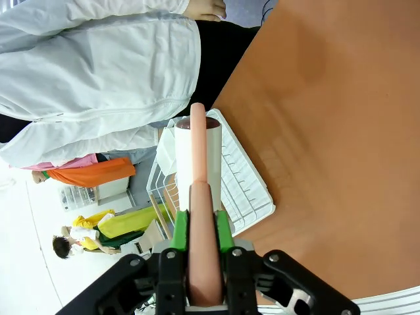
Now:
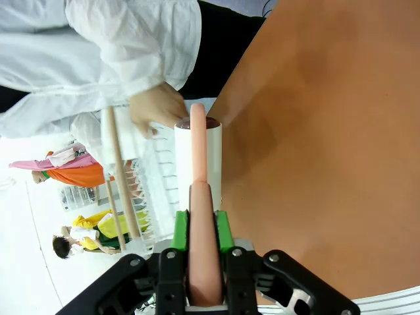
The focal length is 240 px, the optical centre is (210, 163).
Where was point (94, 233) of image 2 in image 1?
[94, 233]
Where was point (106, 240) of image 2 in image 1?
[107, 240]
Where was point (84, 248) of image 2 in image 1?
[84, 248]
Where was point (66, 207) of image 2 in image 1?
[66, 207]
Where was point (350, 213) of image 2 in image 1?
[350, 213]
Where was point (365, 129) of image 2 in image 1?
[365, 130]
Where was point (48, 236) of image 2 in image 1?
[48, 236]
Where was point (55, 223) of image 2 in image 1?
[55, 223]
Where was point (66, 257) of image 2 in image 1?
[66, 257]
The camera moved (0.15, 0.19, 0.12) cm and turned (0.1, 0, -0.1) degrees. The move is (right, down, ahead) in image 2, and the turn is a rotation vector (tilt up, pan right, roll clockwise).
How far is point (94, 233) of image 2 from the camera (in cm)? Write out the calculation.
In image 1: (94, 233)
Lens distortion: too large to triangulate
Depth by eye ~ 234.5 cm
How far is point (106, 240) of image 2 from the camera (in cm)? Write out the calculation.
In image 1: (107, 240)
Lens distortion: too large to triangulate
Depth by eye ~ 246.0 cm
